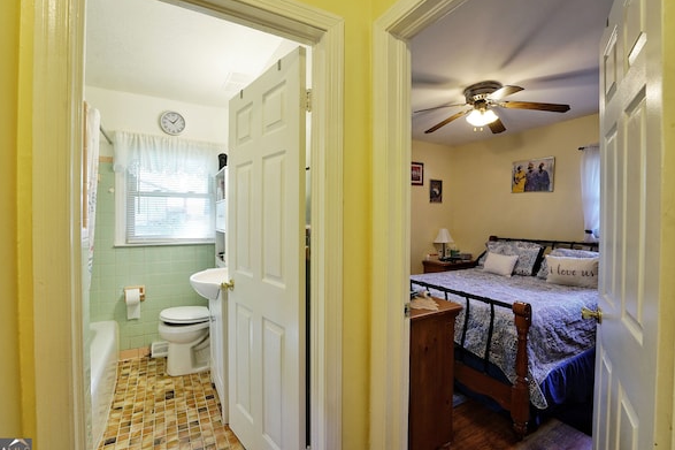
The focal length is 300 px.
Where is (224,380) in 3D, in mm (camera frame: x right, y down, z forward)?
(-722, 986, 1924)

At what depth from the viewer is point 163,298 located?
2929 mm

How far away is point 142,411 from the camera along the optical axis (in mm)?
2040

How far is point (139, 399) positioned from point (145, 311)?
90cm

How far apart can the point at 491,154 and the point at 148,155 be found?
4.36 metres

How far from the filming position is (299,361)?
1.25 meters

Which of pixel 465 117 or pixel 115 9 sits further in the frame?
pixel 465 117

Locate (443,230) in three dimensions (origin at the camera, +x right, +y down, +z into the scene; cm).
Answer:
(159, 8, 464)

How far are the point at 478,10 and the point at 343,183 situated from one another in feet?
4.55

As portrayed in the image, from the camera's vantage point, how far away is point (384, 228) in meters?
1.14

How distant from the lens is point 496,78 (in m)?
2.53

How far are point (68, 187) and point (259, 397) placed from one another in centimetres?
129

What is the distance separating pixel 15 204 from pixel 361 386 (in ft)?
4.03

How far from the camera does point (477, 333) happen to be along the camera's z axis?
2.14m

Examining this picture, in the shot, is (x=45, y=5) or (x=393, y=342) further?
(x=393, y=342)

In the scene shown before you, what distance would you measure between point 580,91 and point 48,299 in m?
3.83

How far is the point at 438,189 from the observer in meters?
4.80

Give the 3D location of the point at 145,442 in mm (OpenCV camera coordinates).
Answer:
(-1125, 1267, 1758)

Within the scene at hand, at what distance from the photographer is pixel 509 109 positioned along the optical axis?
3.29 meters

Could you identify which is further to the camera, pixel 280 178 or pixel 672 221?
pixel 280 178

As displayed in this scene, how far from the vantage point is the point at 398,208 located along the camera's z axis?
1.15 metres

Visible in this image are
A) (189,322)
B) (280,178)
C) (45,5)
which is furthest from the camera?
(189,322)

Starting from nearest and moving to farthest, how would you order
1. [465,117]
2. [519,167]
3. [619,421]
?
1. [619,421]
2. [465,117]
3. [519,167]
